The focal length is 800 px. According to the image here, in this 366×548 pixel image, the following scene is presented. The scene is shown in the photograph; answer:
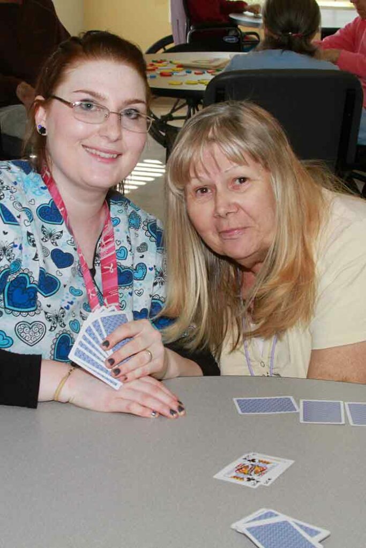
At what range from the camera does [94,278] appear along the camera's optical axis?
1.89 m

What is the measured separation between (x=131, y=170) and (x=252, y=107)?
32cm

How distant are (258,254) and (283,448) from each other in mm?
684

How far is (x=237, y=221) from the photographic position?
1798mm

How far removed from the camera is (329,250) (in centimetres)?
178

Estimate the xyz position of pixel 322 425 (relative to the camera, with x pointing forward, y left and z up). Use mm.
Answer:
(1353, -237, -257)

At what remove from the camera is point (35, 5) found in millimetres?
4902

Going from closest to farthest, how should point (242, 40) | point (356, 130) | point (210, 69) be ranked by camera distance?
point (356, 130) < point (210, 69) < point (242, 40)

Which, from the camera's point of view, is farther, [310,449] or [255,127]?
[255,127]

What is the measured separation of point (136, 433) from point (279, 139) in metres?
0.81

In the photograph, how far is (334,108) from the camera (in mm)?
3527

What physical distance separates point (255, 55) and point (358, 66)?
1054mm

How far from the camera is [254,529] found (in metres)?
1.04

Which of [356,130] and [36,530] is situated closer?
[36,530]

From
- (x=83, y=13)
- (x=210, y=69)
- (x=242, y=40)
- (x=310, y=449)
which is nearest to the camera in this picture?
(x=310, y=449)

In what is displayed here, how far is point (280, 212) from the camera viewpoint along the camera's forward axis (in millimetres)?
1792

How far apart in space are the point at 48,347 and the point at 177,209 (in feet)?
1.47

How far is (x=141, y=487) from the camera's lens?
1.15m

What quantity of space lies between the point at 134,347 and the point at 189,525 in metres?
0.52

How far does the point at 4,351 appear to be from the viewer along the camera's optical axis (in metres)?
1.53

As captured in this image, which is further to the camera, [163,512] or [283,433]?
[283,433]

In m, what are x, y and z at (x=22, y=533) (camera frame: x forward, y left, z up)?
(1.03, 0.21, -0.34)

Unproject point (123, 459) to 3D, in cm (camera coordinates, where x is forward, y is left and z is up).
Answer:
(124, 9, -29)
